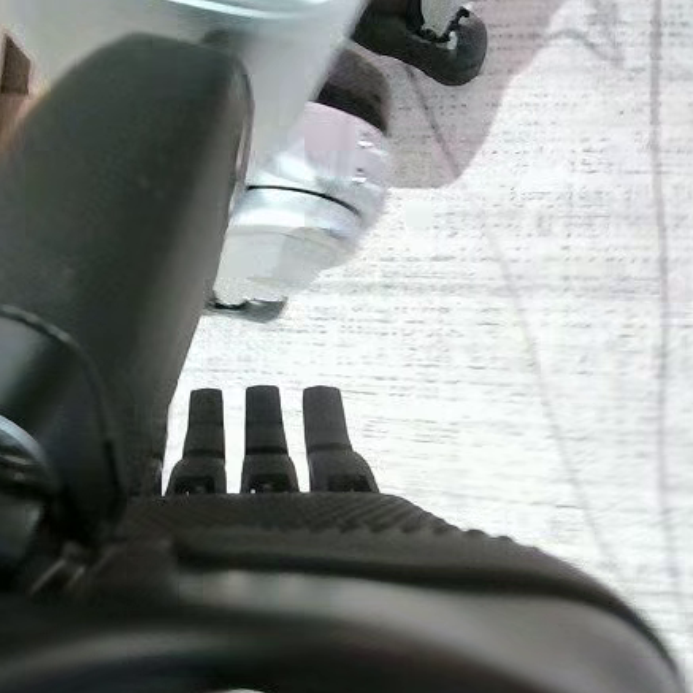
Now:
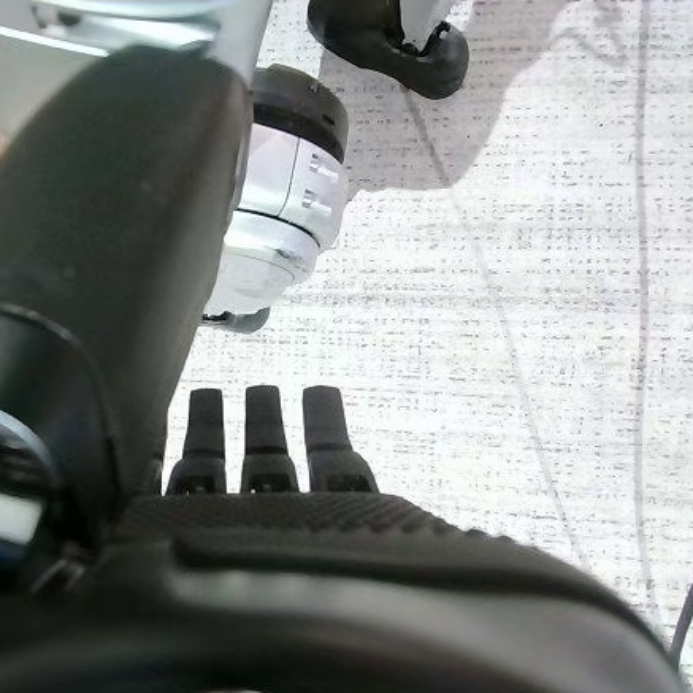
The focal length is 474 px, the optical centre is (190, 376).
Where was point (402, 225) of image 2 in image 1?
[421, 213]
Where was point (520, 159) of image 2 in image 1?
[539, 146]
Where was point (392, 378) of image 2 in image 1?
[412, 367]
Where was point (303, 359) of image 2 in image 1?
[321, 348]
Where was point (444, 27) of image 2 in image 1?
[464, 13]
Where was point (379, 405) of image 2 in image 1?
[400, 394]
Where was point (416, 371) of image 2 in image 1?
[436, 360]
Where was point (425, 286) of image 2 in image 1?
[445, 274]
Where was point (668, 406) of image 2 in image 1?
[690, 395]
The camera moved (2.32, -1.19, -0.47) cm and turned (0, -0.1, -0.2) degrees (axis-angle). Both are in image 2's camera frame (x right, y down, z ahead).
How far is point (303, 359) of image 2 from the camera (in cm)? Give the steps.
Match in image 1: (321, 348)
Lens distortion: small
With the camera's turn undone = (321, 348) rotated by (0, 0.1, 0.2) degrees = (322, 348)
Disparity in x = 322 − 303 = 19 px
Pixels from centre = 322 − 190 = 132 px
Depth = (focal length × move right − pixels from centre × move ahead) ÷ disparity = (474 × 2.32 − 132 × (-0.47)) ÷ 19 = (1099.68 − (-62.04)) ÷ 19 = 1161.72 ÷ 19 = 61.1 cm
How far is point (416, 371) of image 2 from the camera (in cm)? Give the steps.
Match in image 1: (436, 360)
Lens distortion: small
With the camera's turn undone = (436, 360) rotated by (0, 0.1, 0.2) degrees = (437, 361)
Disparity in x = 437 − 416 = 21 px
Pixels from centre = 437 − 190 = 247 px
Depth = (focal length × move right − pixels from centre × move ahead) ÷ disparity = (474 × 2.32 − 247 × (-0.47)) ÷ 21 = (1099.68 − (-116.09)) ÷ 21 = 1215.77 ÷ 21 = 57.9 cm
